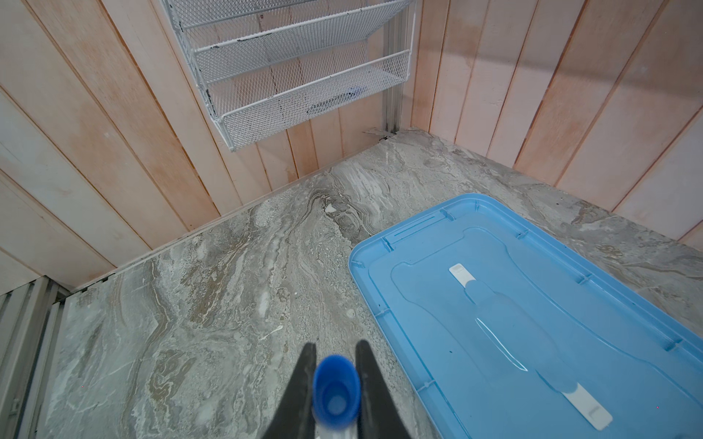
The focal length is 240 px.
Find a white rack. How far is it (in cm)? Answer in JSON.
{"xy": [286, 81], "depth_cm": 43.4}
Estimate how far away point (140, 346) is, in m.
0.30
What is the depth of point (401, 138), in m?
0.56
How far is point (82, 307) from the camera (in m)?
0.35
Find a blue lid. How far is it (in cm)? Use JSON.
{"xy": [335, 378], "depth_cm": 7.2}
